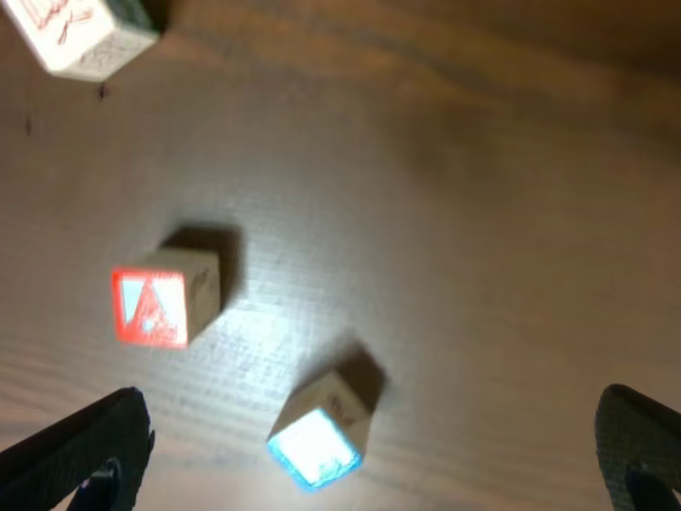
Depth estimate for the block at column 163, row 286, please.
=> 6.7 in
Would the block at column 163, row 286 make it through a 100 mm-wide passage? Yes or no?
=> yes
